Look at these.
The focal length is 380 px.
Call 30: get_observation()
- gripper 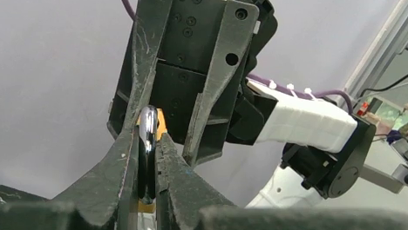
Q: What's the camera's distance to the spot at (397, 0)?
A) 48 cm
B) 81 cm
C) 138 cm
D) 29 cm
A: B
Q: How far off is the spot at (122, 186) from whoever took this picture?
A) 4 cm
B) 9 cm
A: B
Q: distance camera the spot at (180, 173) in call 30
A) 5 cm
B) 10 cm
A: B
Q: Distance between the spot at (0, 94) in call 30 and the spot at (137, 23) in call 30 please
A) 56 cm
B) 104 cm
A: A
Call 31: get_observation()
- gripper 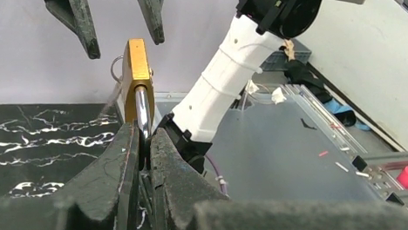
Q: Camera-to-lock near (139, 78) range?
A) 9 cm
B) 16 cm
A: B
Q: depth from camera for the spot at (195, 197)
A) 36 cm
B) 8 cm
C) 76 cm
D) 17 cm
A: B
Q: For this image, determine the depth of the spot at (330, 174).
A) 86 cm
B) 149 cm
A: A
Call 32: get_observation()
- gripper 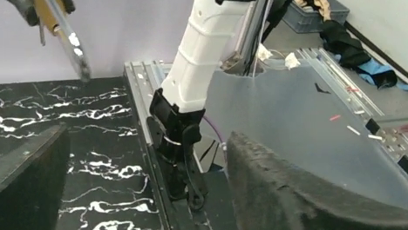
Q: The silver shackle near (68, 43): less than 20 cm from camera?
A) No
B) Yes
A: B
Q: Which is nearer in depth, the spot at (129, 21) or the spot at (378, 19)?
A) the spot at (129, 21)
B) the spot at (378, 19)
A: A
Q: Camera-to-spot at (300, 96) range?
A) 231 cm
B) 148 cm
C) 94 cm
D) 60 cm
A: C
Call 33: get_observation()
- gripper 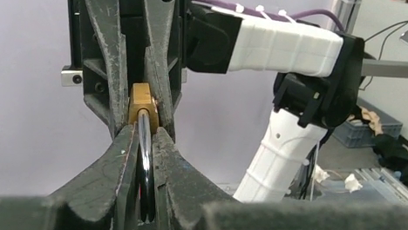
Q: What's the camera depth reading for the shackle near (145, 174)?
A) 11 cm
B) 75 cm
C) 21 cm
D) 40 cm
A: A
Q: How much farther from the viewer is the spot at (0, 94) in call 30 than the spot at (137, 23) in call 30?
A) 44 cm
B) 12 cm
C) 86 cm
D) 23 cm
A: A
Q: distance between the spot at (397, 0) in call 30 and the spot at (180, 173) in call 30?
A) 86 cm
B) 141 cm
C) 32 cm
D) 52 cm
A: A
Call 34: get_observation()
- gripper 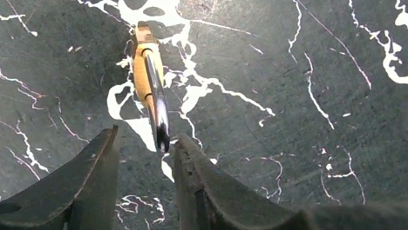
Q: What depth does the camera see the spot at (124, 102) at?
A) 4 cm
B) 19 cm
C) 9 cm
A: B
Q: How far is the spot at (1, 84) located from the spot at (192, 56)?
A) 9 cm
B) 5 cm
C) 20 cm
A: A
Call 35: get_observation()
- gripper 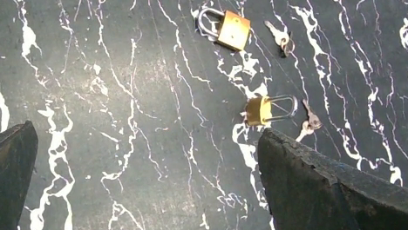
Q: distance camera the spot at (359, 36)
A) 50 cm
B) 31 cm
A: A
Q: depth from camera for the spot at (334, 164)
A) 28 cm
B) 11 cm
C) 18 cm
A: B
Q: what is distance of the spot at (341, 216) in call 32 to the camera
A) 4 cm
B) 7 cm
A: B
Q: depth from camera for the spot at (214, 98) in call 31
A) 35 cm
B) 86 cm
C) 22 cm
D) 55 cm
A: D
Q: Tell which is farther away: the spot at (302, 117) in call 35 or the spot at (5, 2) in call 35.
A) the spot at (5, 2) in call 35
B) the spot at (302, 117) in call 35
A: B
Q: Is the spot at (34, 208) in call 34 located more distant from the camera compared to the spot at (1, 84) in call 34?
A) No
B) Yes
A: A
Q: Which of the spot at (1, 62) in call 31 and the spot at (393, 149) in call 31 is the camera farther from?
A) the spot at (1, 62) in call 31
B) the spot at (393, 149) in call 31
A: B
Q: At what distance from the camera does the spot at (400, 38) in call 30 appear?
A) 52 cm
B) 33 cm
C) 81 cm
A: C
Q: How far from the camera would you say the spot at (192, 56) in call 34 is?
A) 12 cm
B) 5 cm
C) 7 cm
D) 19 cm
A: D
